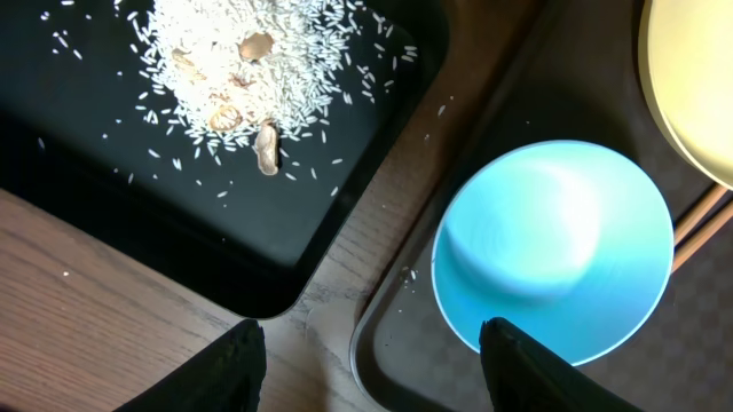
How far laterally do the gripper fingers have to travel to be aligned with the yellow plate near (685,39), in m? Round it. 0.17 right
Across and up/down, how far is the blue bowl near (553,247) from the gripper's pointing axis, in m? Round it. 0.11 right / 0.05 down
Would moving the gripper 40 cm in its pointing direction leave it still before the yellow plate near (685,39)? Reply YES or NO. NO
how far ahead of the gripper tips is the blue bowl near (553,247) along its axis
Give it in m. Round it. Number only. 0.12
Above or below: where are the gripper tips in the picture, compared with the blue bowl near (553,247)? below
